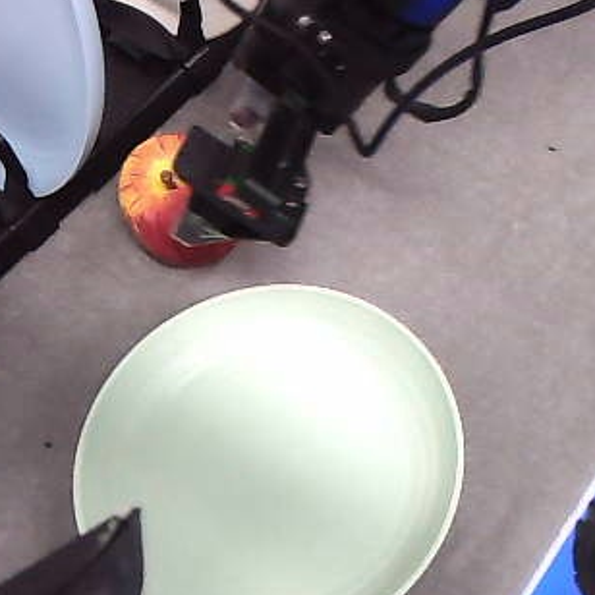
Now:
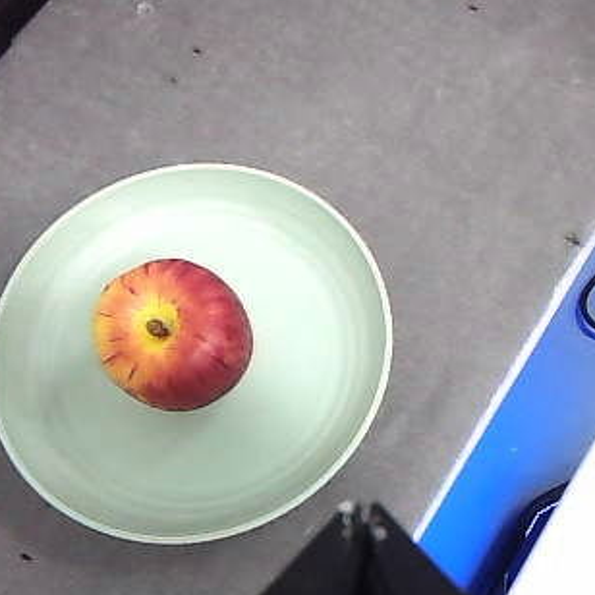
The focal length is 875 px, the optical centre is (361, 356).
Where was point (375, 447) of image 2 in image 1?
[442, 571]
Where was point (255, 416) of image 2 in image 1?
[325, 530]
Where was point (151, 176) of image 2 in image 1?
[240, 295]
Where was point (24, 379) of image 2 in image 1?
[107, 483]
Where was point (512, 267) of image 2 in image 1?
[585, 397]
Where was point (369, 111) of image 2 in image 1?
[449, 240]
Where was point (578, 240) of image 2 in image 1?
out of view
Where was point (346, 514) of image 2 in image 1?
on the gripper
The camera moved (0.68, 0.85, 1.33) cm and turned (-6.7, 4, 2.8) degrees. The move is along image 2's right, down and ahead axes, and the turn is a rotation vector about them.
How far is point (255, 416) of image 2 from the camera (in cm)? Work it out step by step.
In image 1: (325, 530)
Lens distortion: small
With the camera's turn undone = (325, 530) rotated by (6.7, -4, -2.8) degrees = (271, 429)
Parallax in x = 271 - 255 = 16 px
Pixels from centre = 271 - 361 = -90 px
Depth = (focal length · move right - pixels from centre · move ahead) / parallax = (875 · 0.68 - (-90) · 1.33) / 16 = (595 - (-119.7)) / 16 = 714.7 / 16 = 44.7 cm
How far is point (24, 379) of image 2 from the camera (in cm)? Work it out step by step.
In image 1: (107, 483)
Lens distortion: small
With the camera's turn undone = (107, 483) rotated by (6.7, -4, -2.8) degrees = (47, 395)
Parallax in x = 47 - 24 = 23 px
Pixels from centre = 47 - 361 = -314 px
Depth = (focal length · move right - pixels from centre · move ahead) / parallax = (875 · 0.68 - (-314) · 1.33) / 23 = (595 - (-417.62)) / 23 = 1012.62 / 23 = 44.0 cm
